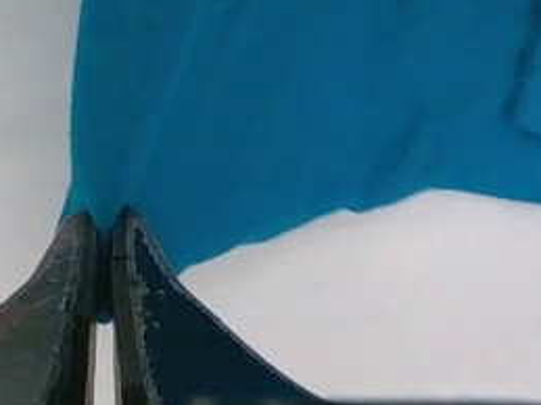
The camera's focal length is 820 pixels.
### What distance separates pixel 3,205 from the camera, in centimetres?
23.5

### Give me the range from the camera to pixel 448,140. [centimetres]
28.6

### Ranking pixel 345,65 and pixel 512,358 by distance from the camera, which comes out farther?
pixel 512,358

